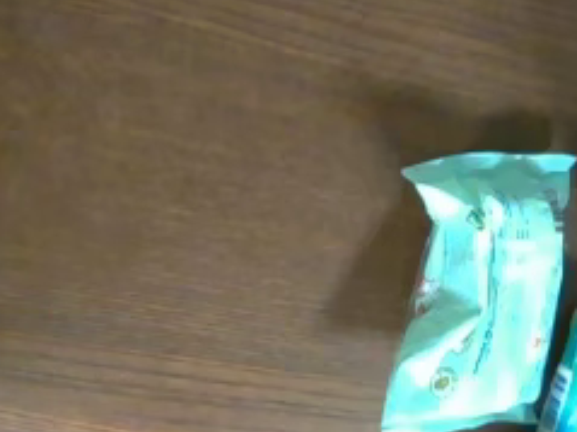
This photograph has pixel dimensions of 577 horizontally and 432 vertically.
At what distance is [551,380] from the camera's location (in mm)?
353

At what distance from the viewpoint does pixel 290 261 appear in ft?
1.135

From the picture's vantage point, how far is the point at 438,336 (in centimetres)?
31.1

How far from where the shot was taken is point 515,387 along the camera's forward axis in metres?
0.319

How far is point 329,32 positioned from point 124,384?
0.179m

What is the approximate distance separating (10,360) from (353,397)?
0.155 m

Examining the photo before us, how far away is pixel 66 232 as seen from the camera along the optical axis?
0.340m

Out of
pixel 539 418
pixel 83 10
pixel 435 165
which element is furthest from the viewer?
pixel 539 418

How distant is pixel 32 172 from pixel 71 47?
5.5 cm

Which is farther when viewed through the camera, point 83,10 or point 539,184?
point 83,10

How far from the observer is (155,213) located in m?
0.341

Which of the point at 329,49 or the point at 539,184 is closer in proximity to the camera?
the point at 539,184

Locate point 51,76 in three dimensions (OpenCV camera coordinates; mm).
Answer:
(-99, -58, 332)

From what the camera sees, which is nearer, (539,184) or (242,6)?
(539,184)

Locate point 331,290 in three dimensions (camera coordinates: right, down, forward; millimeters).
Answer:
(19, 34, 348)

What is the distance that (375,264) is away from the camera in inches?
13.69

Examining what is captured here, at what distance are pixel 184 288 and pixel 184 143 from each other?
0.208ft

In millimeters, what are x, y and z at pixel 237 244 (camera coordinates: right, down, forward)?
(-22, 13, 344)

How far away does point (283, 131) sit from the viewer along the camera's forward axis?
1.112 ft

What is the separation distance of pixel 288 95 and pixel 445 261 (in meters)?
0.096

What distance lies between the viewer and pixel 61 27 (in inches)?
12.97

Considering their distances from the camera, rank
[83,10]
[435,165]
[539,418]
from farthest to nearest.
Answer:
[539,418] > [83,10] > [435,165]

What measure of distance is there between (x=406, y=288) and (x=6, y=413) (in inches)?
7.45
